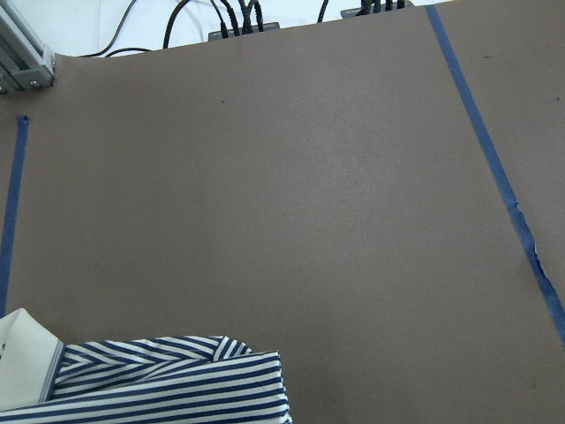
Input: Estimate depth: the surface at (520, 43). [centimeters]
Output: 38.3 centimeters
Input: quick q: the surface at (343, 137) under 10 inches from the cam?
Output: No
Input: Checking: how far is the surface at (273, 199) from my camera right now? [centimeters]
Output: 33.2 centimeters
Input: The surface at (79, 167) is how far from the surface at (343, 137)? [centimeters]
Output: 23.1 centimeters
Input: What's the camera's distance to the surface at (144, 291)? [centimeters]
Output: 30.7 centimeters
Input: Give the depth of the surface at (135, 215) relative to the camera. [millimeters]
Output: 333 millimeters
